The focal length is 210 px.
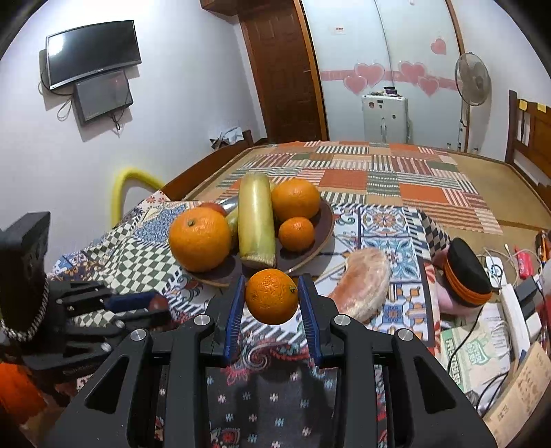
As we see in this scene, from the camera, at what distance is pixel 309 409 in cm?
10.5

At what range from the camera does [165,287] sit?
0.231 meters

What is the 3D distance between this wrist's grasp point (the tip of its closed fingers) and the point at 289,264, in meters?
0.072

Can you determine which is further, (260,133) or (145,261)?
(260,133)

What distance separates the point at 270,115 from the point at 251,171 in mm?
2009

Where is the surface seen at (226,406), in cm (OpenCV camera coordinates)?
(-3.1, 12.9, 11.3)

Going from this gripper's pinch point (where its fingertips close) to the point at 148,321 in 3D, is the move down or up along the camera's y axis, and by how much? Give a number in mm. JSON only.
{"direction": "down", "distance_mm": 39}

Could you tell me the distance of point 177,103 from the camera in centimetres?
145.7

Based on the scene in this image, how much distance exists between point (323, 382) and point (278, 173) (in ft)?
2.900

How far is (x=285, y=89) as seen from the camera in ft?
7.505

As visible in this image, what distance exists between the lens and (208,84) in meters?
1.736

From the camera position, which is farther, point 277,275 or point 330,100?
point 330,100

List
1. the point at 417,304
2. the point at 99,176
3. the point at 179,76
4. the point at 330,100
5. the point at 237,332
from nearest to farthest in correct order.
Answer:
the point at 237,332 → the point at 417,304 → the point at 99,176 → the point at 179,76 → the point at 330,100

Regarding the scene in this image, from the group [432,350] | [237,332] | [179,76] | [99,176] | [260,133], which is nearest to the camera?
[237,332]

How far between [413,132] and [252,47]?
220.3 centimetres

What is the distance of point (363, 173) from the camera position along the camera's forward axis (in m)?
0.776

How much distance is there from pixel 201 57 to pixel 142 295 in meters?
2.333

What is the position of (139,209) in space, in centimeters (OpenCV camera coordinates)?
(-49.6, -7.7, 70.8)

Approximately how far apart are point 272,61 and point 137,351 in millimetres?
2964

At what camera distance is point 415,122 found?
144.4 cm

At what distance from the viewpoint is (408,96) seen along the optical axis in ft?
4.364

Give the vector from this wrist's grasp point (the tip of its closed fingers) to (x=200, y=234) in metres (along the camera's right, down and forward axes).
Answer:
(-0.064, -0.032, 0.059)

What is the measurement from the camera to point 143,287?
0.766 ft

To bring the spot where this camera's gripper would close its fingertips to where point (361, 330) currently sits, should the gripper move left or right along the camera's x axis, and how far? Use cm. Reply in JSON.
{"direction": "right", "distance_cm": 3.4}

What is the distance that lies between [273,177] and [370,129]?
110.9 cm

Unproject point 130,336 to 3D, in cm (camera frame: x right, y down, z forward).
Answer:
(-5.4, 4.2, 6.2)

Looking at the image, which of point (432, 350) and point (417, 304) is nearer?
point (432, 350)
